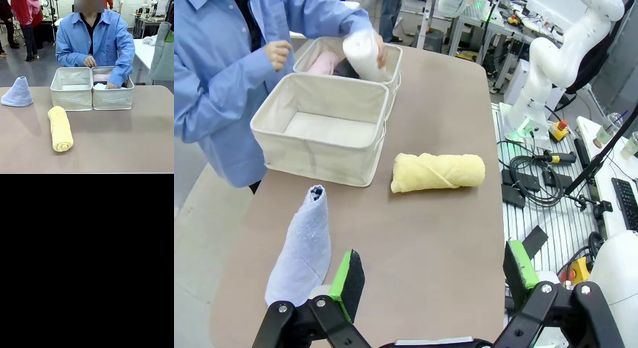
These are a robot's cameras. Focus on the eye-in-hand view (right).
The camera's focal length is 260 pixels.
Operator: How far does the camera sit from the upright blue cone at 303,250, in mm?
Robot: 405mm.
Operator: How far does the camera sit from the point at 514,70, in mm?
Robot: 2352mm.
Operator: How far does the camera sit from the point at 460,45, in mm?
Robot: 2589mm.
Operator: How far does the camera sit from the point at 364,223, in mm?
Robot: 555mm.
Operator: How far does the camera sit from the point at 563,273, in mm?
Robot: 668mm.
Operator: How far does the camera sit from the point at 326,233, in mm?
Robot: 451mm.
